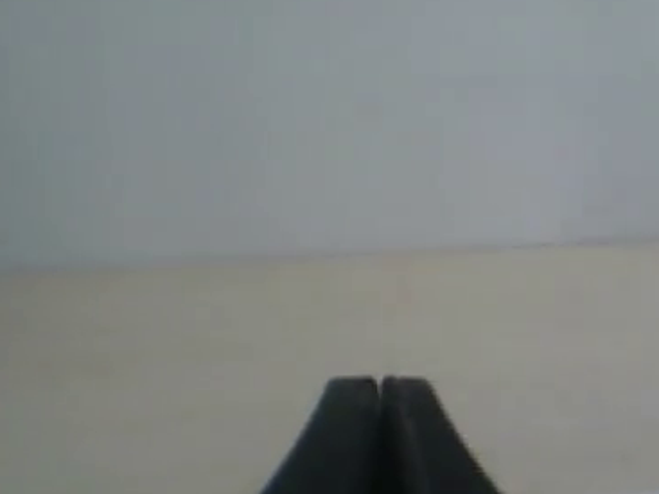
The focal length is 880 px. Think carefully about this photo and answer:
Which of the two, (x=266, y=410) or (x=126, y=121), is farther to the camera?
(x=126, y=121)

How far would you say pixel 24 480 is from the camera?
46.6 cm

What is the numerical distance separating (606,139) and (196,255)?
335 mm

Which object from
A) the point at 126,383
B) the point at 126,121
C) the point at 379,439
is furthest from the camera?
the point at 126,121

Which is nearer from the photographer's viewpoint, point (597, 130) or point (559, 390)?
point (559, 390)

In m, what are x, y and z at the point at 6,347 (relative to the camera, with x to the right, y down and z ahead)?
(-0.207, 0.064, 0.589)

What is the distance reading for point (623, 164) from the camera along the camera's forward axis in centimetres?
69.9

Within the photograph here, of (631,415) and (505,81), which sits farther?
(505,81)

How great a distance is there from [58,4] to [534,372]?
1.281 ft

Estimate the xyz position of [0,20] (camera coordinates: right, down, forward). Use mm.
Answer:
(-215, -149, 591)

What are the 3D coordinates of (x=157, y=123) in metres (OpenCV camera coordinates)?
(-0.123, -0.089, 0.636)

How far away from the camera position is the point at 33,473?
47.2 centimetres

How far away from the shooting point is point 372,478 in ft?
0.305

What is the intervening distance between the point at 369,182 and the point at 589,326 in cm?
19.7

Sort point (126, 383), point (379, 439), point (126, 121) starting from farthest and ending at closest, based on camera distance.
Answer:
1. point (126, 121)
2. point (126, 383)
3. point (379, 439)

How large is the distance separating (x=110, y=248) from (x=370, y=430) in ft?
1.983

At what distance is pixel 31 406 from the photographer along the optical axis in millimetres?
527

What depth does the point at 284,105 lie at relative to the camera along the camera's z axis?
64.1 centimetres

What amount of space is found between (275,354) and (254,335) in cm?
2.9

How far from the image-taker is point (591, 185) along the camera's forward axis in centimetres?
70.6

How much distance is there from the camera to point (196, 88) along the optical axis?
24.71 inches

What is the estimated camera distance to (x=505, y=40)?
2.095 feet

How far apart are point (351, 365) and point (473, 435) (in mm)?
99
